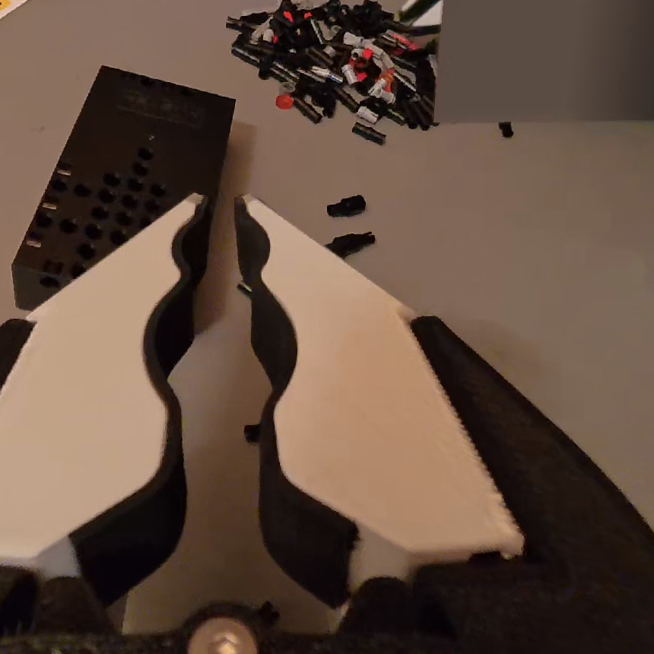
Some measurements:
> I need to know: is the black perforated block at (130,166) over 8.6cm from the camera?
Yes.
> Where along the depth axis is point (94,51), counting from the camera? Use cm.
Somewhere near 26.3cm.
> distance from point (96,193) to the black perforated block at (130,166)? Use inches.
Looks like 0.7in.
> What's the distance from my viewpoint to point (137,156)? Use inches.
Approximately 8.1in.
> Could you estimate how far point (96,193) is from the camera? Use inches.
It's 7.6in away.
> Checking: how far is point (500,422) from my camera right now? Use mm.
Looks like 86mm.
